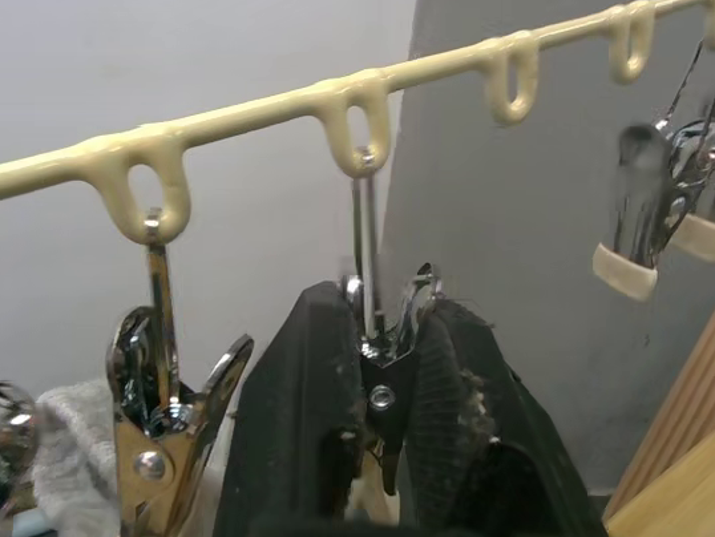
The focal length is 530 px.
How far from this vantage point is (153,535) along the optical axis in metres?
0.099

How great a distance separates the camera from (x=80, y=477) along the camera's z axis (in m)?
0.114

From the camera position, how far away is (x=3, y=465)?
10.8 centimetres

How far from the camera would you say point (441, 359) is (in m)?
0.078

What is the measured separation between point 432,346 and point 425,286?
0.017 meters

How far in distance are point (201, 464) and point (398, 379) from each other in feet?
0.136

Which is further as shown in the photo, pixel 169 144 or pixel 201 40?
pixel 201 40

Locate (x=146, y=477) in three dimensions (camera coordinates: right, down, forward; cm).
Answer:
(-4.0, 3.9, 9.5)

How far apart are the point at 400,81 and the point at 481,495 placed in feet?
0.241

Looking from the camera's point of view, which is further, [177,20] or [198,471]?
[177,20]

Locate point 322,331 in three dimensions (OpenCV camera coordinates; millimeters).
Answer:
(-5, 9, 78)

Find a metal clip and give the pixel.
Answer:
[375,343]

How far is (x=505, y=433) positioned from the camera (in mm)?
66

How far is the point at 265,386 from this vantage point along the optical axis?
72 millimetres

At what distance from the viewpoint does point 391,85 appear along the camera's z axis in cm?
9.9

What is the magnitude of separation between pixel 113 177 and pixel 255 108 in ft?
0.087

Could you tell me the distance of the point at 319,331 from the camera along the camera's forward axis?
3.09 inches

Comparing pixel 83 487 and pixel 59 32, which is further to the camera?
pixel 59 32
